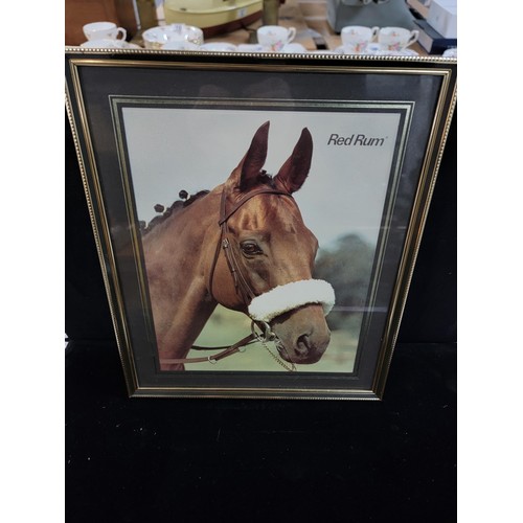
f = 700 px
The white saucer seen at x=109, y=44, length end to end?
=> 0.14 m.
